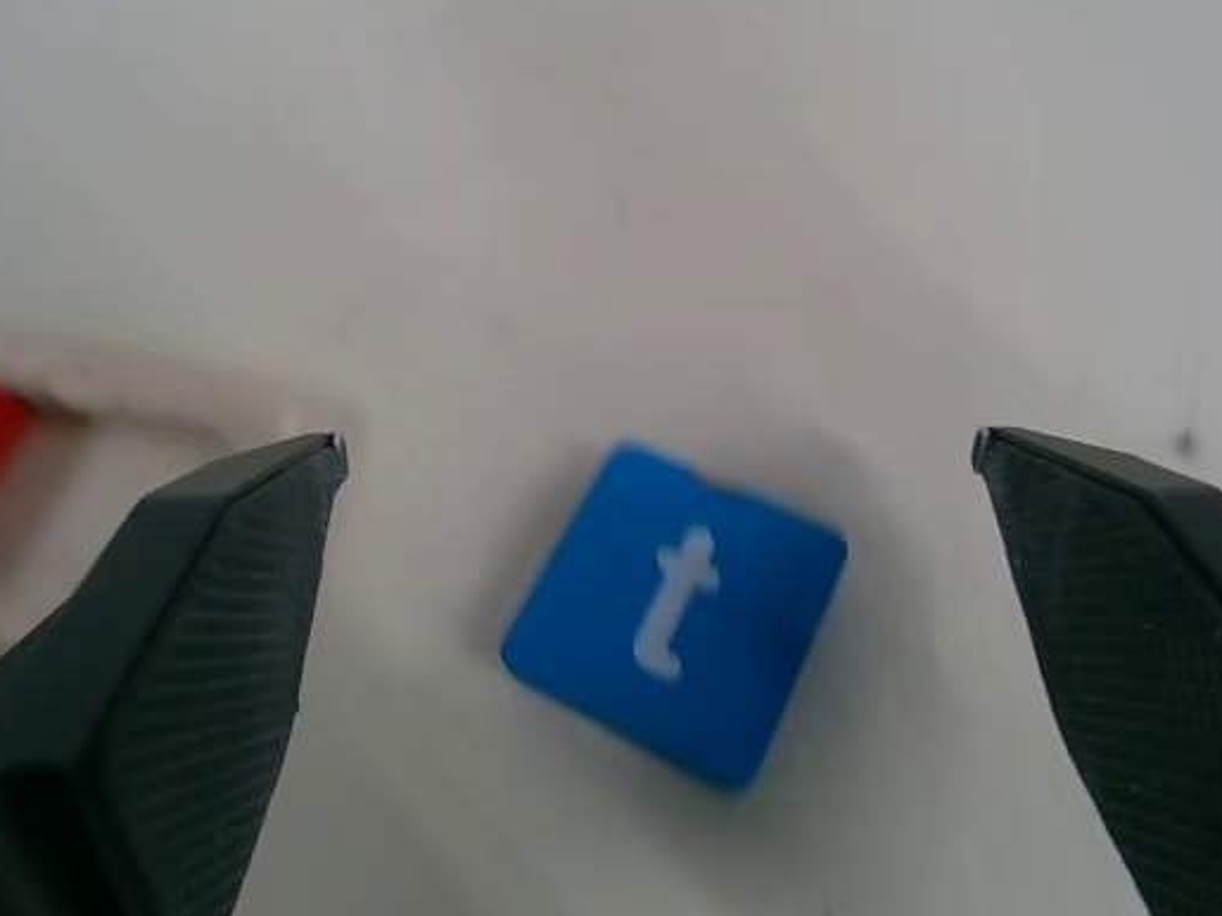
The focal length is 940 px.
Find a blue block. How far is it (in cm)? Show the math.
Position in the image: (675, 608)
Opposite edges: (555, 548), (797, 669)
Span in the image = sqrt((797 - 555)^2 + (669 - 548)^2) = 271 px
Physical span: about 3.3 cm
Depth = focal length * physical span / span in the image = 940 * 3.3 / 271 = 11.4 cm
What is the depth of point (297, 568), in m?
0.090
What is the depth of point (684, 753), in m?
0.108
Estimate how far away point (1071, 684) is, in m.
0.084
